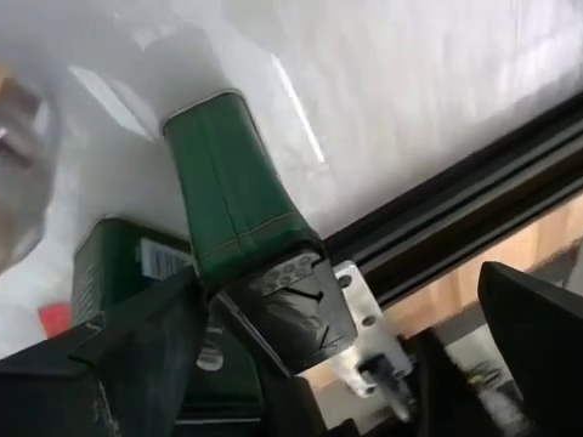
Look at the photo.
**how far apart the green tin at <235, 193> and point <375, 109>
A. 5.7 cm
B. 24.6 cm
C. 9.3 cm
D. 15.1 cm**
C. 9.3 cm

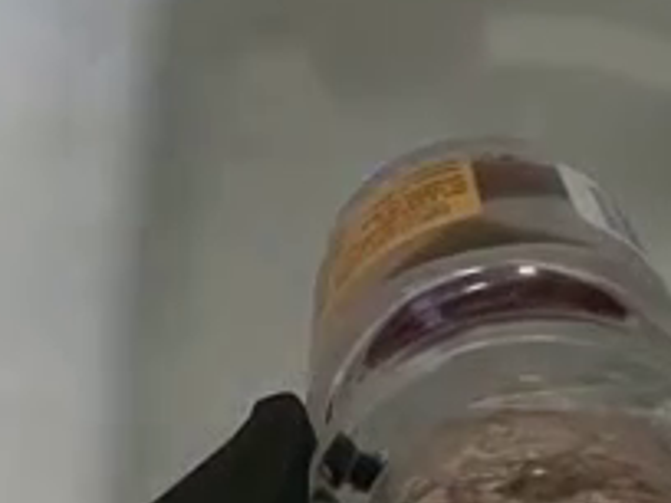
**how far apart point <225, 389> and point <97, 412>
A. 1.7 cm
B. 2.7 cm**
B. 2.7 cm

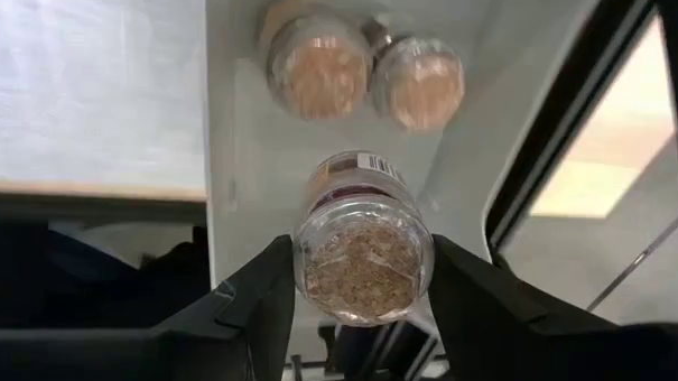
**how far apart point <579, 184> and the round jar at <363, 245>
A. 50.9 cm
B. 26.0 cm**
B. 26.0 cm

